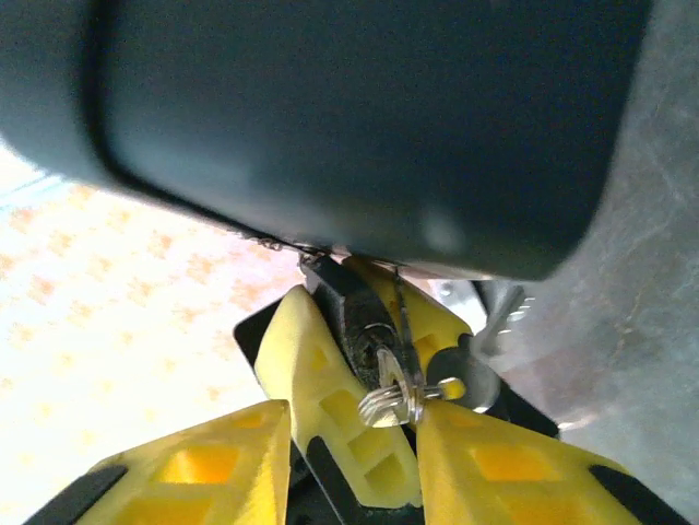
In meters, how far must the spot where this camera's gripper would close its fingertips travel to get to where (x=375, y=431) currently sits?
0.02

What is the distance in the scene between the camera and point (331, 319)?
0.10 metres

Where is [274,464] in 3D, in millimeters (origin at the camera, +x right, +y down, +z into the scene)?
(-14, 37, 76)

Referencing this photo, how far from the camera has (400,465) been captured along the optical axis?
0.12 meters

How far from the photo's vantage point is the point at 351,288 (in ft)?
0.33

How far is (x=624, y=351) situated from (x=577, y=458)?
0.16 metres

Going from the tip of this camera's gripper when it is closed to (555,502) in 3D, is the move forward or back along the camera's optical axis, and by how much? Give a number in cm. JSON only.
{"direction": "back", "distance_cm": 3.5}

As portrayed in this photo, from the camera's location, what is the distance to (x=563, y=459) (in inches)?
2.58

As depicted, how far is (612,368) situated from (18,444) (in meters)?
0.96

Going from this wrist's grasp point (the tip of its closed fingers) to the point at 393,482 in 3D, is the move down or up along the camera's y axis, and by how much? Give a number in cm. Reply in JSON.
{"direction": "down", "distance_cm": 2.6}

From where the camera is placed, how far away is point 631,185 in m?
0.15

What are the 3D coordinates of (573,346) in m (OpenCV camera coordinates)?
(0.135, 0.053, 0.260)

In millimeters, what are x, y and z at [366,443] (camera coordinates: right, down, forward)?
(3, 48, 112)

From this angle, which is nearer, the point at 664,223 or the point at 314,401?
the point at 314,401

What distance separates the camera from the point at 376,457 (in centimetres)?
11.3

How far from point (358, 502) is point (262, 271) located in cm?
66.0

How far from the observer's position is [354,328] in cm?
9.9

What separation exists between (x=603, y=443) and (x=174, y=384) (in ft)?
2.23

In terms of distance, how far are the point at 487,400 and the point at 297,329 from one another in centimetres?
6.3

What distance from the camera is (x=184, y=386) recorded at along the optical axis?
2.442ft

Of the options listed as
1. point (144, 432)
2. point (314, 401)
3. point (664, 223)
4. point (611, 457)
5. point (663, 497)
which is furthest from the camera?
point (144, 432)

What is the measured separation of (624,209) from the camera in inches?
6.23

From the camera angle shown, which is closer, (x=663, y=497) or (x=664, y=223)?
(x=664, y=223)

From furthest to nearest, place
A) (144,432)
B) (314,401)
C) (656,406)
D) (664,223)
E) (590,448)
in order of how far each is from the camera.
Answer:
(144,432), (590,448), (656,406), (664,223), (314,401)

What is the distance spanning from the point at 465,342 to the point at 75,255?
0.86m

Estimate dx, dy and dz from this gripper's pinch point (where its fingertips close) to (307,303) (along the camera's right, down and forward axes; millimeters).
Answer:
(-12, -24, 14)

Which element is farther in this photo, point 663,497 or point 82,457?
point 82,457
